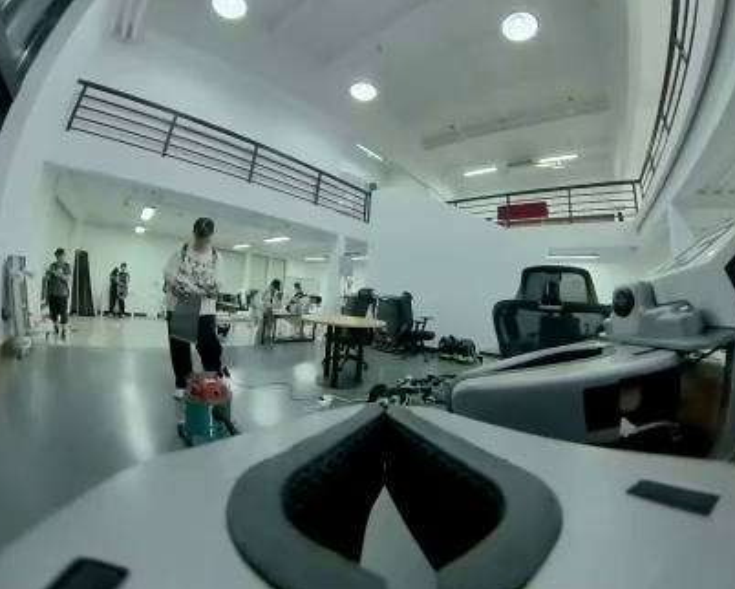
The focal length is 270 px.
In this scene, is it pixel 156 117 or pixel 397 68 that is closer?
pixel 156 117

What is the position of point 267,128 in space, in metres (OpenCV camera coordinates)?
(-2.075, -3.354, 4.947)

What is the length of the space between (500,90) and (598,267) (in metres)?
5.073

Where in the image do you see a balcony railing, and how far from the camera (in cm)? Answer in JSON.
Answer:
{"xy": [207, 141], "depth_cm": 408.7}

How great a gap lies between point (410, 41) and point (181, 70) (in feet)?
14.907

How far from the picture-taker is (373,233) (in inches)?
261.80

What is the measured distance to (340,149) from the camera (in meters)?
6.528

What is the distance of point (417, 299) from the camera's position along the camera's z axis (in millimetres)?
5694

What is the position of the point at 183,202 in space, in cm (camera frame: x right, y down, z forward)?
(-334.2, -161.5, 435.4)

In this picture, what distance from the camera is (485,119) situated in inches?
265.94

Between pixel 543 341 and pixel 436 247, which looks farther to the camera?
pixel 436 247

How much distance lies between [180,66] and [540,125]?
891.2 centimetres

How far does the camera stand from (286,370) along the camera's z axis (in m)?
3.603

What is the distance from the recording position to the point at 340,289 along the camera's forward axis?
6199 mm

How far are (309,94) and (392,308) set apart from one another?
16.900ft

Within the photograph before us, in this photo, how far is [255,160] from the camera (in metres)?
4.736

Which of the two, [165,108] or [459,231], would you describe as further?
[459,231]

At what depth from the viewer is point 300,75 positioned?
505.2 centimetres
